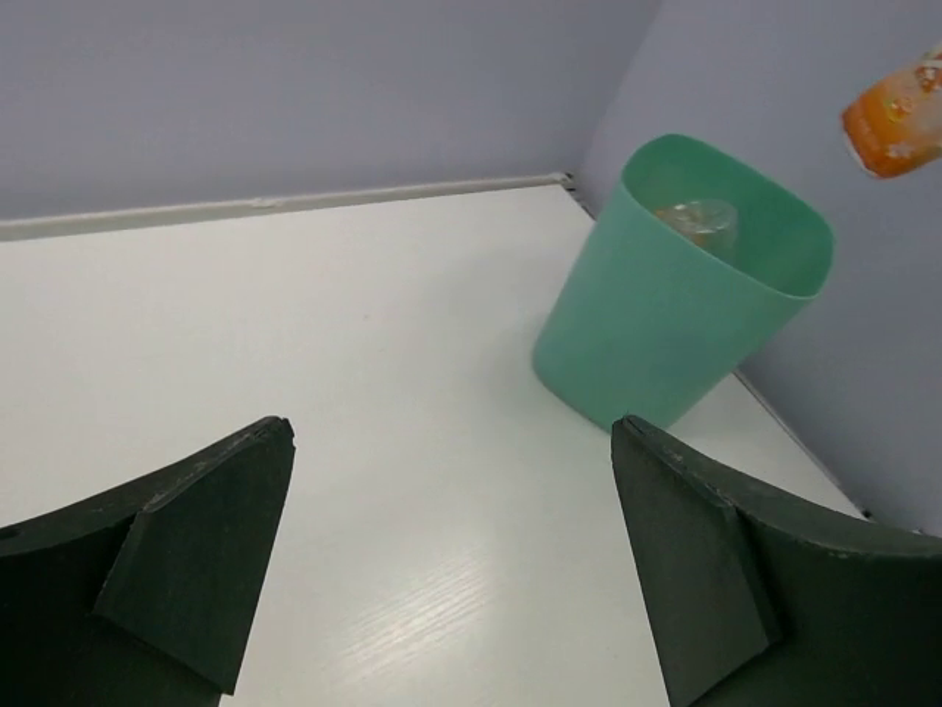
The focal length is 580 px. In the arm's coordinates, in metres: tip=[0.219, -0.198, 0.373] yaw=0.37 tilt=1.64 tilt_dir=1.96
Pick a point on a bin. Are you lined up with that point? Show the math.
Bin: at (648, 340)
Going straight down, the gripper lands: below the image
Offset right in the image ≈ 0.242 m
Offset up in the image ≈ 0.297 m
Image right, in the arm's axes = (cos(yaw), sin(yaw)) = (cos(0.37), sin(0.37)) = (0.932, 0.362)
Image up, in the arm's axes = (-sin(yaw), cos(yaw)) = (-0.362, 0.932)
Move = offset right × image right + offset up × image up = 0.242 × (0.932, 0.362) + 0.297 × (-0.362, 0.932) = (0.118, 0.364) m
Target = tip + move = (0.219, -0.198) + (0.118, 0.364) = (0.337, 0.166) m
Distance to move = √(0.118² + 0.364²) = 0.383 m
Lined up (within 0.02 m)? 0.383 ≥ 0.02, so no
